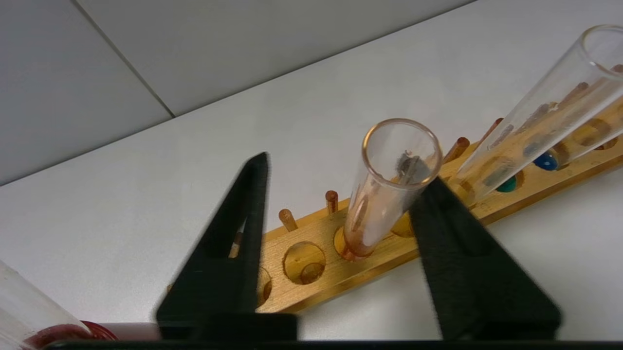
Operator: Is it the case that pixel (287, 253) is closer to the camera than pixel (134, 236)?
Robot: yep
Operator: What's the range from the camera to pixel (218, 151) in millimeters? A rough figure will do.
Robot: about 298 millimetres
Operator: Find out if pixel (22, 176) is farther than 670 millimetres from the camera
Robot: nope
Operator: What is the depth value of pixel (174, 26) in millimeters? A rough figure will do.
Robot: about 240 millimetres
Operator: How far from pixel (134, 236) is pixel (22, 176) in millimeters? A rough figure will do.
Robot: about 152 millimetres
